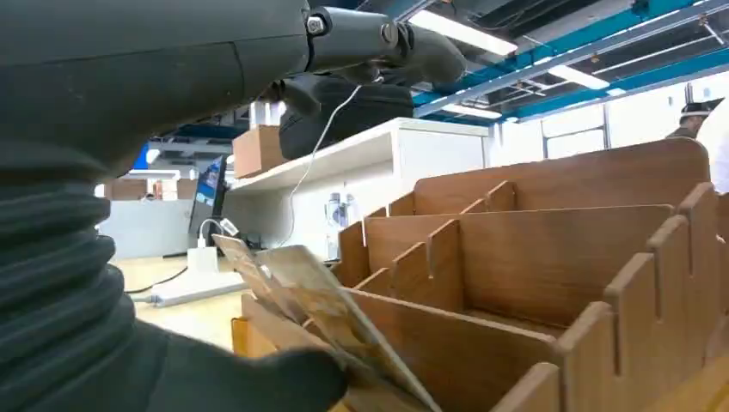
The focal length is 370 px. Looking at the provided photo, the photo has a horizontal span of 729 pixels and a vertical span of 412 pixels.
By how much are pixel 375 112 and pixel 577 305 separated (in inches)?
22.02

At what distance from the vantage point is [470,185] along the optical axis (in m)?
0.250

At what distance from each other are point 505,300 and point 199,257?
543mm

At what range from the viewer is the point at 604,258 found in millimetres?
136

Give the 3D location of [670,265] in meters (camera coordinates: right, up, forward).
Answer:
(0.084, -0.016, 0.102)

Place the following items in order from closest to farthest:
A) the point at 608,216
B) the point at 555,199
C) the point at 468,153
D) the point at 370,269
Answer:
the point at 608,216 → the point at 555,199 → the point at 370,269 → the point at 468,153

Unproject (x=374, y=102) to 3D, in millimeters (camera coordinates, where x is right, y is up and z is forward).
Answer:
(19, 188, 659)

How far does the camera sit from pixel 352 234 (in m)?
0.279

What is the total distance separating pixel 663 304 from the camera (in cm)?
9.9

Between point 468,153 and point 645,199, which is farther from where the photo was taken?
point 468,153

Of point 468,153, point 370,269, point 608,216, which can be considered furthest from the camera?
point 468,153

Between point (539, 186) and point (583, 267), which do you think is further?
point (539, 186)

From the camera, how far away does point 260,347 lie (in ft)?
0.699

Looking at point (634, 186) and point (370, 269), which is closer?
point (634, 186)

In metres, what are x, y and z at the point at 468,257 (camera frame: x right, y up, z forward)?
(0.054, -0.025, 0.193)

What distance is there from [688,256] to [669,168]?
0.062m

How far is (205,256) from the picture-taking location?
1.996 ft

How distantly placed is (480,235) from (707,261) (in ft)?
0.278

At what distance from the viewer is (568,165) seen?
0.624ft

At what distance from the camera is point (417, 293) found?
185mm

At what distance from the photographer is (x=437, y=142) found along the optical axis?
1.821ft

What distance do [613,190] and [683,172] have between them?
0.027 meters
